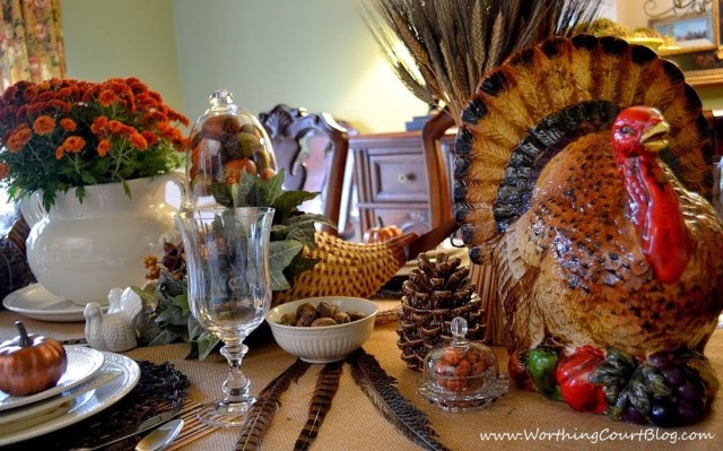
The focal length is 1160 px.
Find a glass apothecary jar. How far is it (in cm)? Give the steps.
Position in the image: (225, 150)
Opposite edges: (203, 205), (242, 109)
Size in pixels = sqrt((242 - 203)**2 + (205 - 109)**2) = 104 px
True size ~ 13.9 cm
Depth = focal length * true size / size in pixels = 1160 * 13.9 / 104 = 155.0 cm
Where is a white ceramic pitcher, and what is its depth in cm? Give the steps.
Position in the image: (98, 236)
Opposite edges: (31, 267), (182, 199)
Size in pixels = sqrt((182 - 31)**2 + (267 - 199)**2) = 166 px
True size ~ 19.5 cm
Depth = focal length * true size / size in pixels = 1160 * 19.5 / 166 = 136.3 cm
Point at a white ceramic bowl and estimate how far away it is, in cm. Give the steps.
Position in the image: (323, 335)
Opposite edges: (273, 337), (373, 323)
Size in pixels = sqrt((373 - 273)**2 + (337 - 323)**2) = 101 px
True size ~ 9.6 cm
Depth = focal length * true size / size in pixels = 1160 * 9.6 / 101 = 110.3 cm
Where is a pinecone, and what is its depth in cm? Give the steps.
Position in the image: (436, 306)
Opposite edges: (410, 367), (458, 257)
Size in pixels = sqrt((458 - 410)**2 + (367 - 257)**2) = 120 px
True size ~ 11.3 cm
Depth = focal length * true size / size in pixels = 1160 * 11.3 / 120 = 109.2 cm
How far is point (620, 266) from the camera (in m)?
0.93
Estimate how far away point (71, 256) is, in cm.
134.7
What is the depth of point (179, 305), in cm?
119.1
